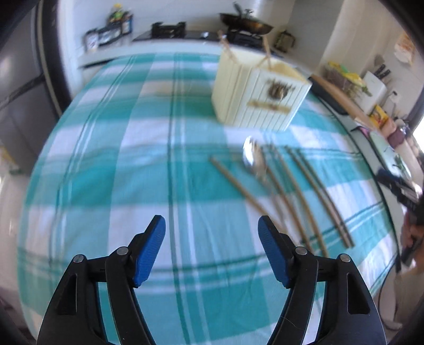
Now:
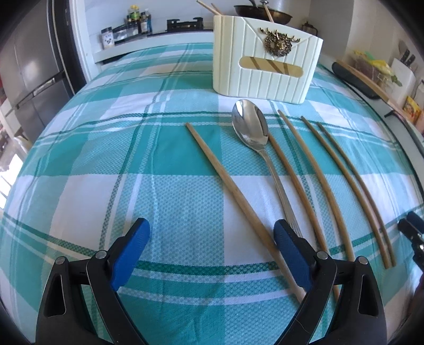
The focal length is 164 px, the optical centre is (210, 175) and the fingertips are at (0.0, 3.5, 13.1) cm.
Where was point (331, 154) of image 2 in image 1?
[306, 174]
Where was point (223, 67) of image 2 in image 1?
[231, 108]
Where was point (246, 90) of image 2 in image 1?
[246, 123]
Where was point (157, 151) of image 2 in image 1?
[195, 182]
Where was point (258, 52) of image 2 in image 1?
[262, 96]
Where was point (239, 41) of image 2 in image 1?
[249, 90]
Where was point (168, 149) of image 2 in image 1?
[202, 181]
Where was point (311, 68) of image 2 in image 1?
[298, 106]
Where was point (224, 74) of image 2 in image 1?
[232, 113]
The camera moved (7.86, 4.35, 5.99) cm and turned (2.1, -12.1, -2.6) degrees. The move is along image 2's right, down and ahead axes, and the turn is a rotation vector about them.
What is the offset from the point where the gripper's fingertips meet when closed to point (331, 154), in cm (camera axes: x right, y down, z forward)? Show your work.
In image 1: (306, 174)
Lens distortion: too large to triangulate
Depth ≈ 16.1 cm
Right of the camera ≈ 15.0 cm
Down from the camera ≈ -2.7 cm
From the fingertips = (right, down, depth) - fingertips = (15.0, -2.7, 16.1) - (0.0, 3.5, 13.1) = (15.0, -6.2, 3.0) cm
Is that point where the fingertips would close? no
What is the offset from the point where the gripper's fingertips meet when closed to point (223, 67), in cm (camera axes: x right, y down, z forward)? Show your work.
In image 1: (231, 108)
Lens distortion: large, but it mostly cancels out here
Without the rotation = (231, 108) rotated by (-2.1, 12.1, 2.6) degrees = (270, 113)
Parallax in x = 270 - 223 = 47 px
Pixels from centre = 270 - 210 = 60 px
Depth = (focal length · move right - pixels from centre · move ahead) / parallax = (164 · 7.86 - 60 · 5.99) / 47 = (1289.04 - 359.4) / 47 = 929.64 / 47 = 19.8 cm
Right of the camera ≈ 1.8 cm
Down from the camera ≈ -15.4 cm
From the fingertips = (right, down, depth) - fingertips = (1.8, -15.4, 19.8) - (0.0, 3.5, 13.1) = (1.8, -18.9, 6.7) cm
Is that point where the fingertips would close? no
